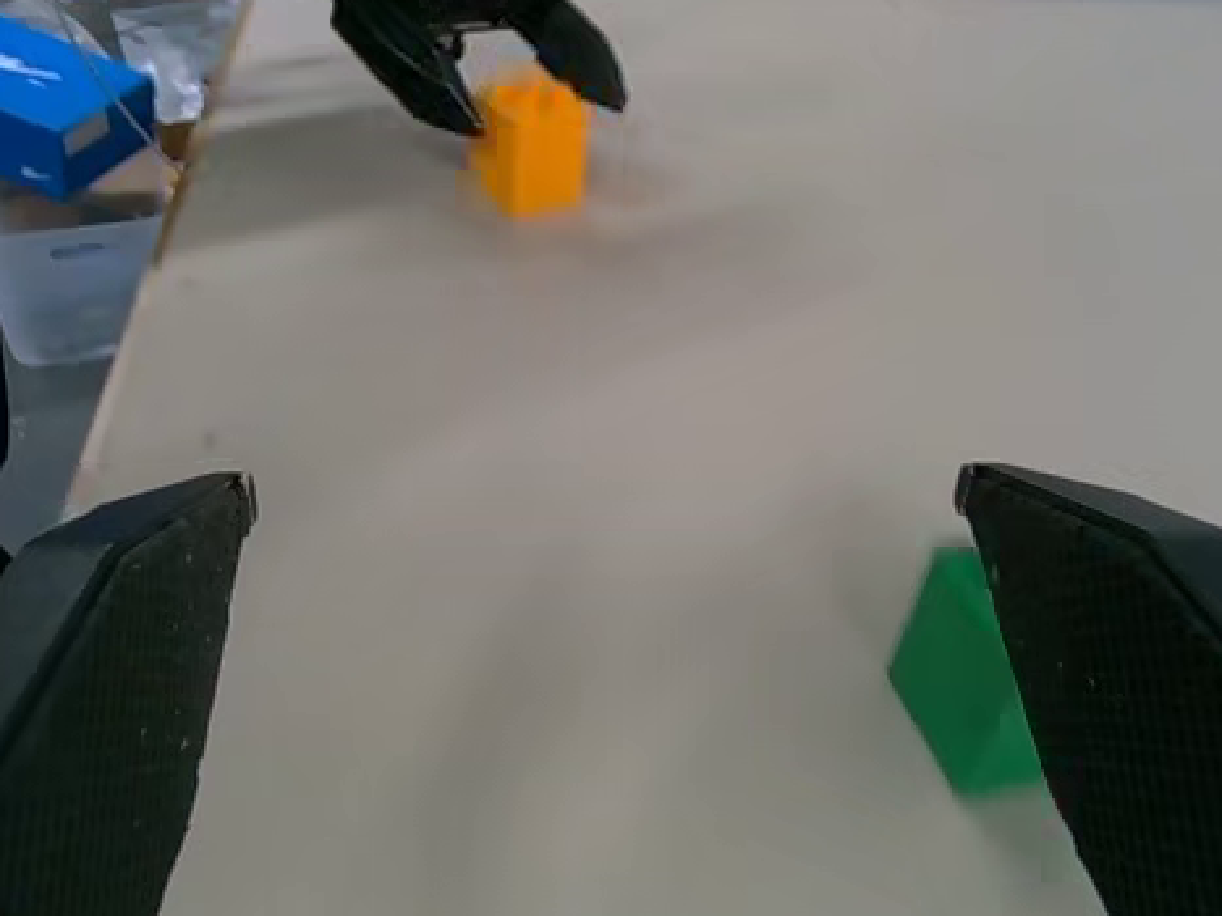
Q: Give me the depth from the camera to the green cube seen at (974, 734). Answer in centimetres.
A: Approx. 18.7 centimetres.
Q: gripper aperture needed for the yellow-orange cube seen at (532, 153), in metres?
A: Approx. 0.046 metres.
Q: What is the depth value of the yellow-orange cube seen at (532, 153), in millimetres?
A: Approx. 386 millimetres.
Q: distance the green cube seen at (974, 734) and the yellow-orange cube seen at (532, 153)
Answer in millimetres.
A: Approx. 268 millimetres.
